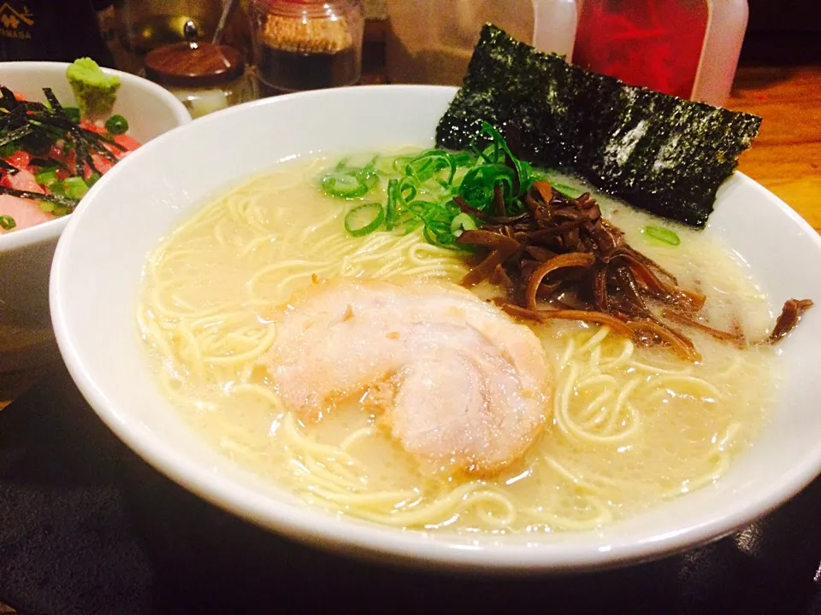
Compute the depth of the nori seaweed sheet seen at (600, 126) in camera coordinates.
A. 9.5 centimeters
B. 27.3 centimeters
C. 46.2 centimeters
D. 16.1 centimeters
B

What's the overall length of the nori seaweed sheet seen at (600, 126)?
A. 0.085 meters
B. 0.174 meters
A

